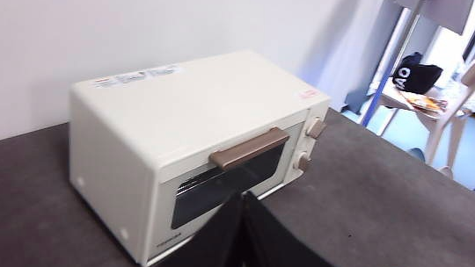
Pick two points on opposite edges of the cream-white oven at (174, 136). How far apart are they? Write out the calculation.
Actual span ≈ 39.1 cm
Opposite edges: (80, 193), (285, 71)
Span in pixels = √((285 − 80)² + (193 − 71)²) = 239 px
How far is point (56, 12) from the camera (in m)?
0.667
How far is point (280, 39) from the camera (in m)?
1.179
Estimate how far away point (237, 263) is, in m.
0.110
